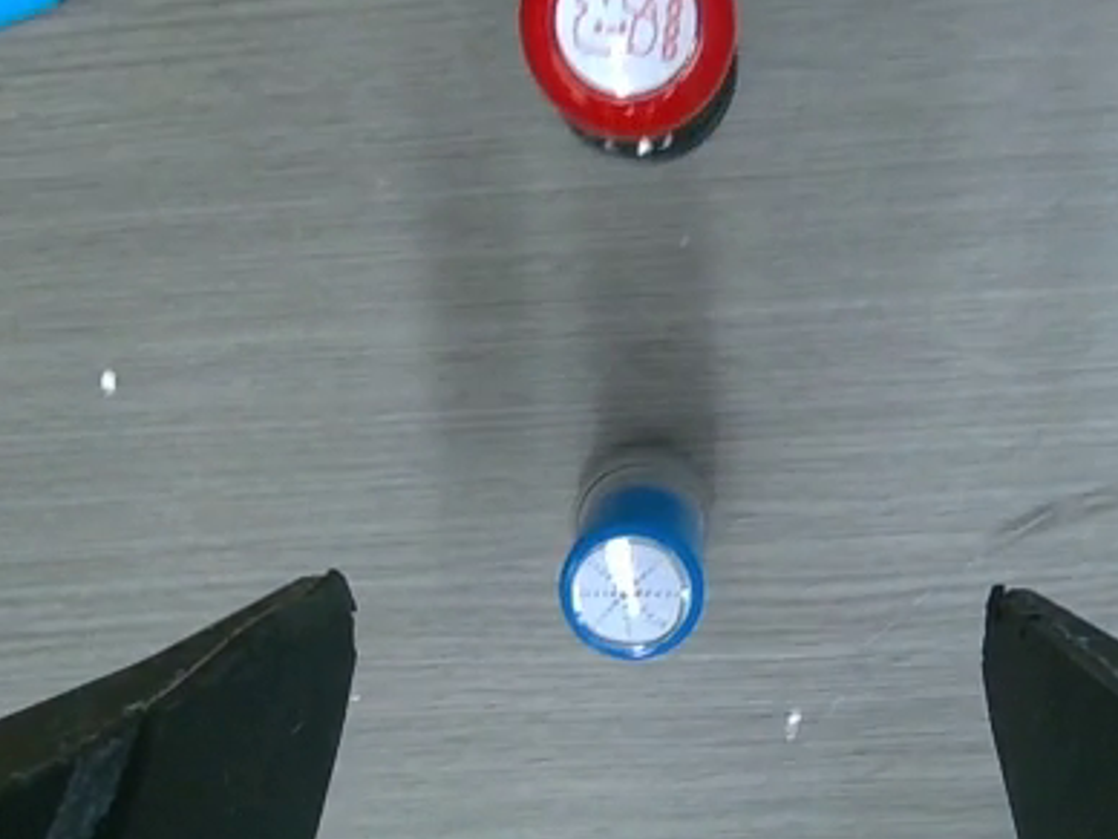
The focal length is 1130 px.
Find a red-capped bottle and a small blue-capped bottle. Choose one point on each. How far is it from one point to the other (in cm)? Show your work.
Red-capped bottle: pixel (626, 24), depth ≈ 17.8 cm
Small blue-capped bottle: pixel (629, 589), depth ≈ 21.1 cm
Difference across the image ≈ 9.3 cm
Depth difference = 21.1 - 17.8 = 3.3 cm
Total distance = √(difference across the image² + depth difference²) = √(9.3² + 3.3²) = 9.9 cm
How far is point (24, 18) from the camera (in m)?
0.25
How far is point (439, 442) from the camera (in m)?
0.27
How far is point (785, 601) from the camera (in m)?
0.28
